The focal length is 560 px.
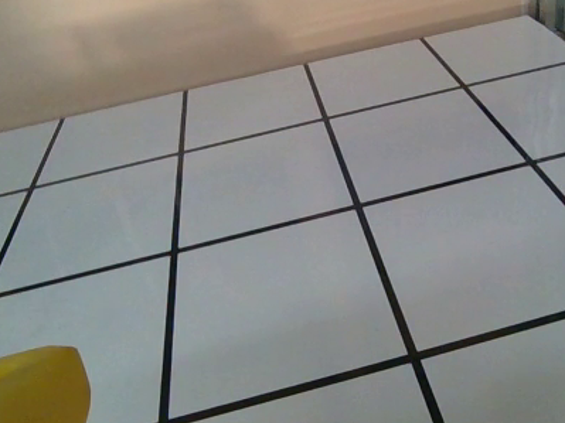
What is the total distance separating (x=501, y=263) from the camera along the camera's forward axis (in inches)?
9.71

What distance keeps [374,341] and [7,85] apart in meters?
0.39

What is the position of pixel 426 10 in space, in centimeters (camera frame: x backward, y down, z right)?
(-47.3, -17.8, 12.8)

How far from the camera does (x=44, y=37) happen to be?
1.499 feet

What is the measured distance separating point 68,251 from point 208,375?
0.13m

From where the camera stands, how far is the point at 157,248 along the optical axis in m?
0.31

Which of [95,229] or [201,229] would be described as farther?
[95,229]

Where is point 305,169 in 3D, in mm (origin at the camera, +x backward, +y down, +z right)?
(-337, -26, 14)

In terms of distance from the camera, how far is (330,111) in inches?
15.21

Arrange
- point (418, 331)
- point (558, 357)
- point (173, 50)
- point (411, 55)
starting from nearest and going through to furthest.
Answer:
point (558, 357), point (418, 331), point (411, 55), point (173, 50)

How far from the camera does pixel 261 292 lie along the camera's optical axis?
26.8cm

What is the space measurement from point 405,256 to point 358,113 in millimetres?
142

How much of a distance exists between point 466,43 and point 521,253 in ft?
0.79

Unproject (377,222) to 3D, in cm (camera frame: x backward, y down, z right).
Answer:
(-28.7, 0.6, 4.9)

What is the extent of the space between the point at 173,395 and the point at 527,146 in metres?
0.23

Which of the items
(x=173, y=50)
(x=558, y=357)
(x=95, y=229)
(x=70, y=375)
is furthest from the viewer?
(x=173, y=50)

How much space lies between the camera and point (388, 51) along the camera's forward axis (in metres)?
0.44

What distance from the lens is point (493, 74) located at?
37.9 cm

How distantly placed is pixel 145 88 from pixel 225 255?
25.1 centimetres

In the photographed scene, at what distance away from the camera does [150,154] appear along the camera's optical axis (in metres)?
0.39

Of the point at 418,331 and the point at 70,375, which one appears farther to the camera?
the point at 418,331

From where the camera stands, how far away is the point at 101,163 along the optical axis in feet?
1.29

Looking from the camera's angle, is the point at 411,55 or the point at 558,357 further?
the point at 411,55
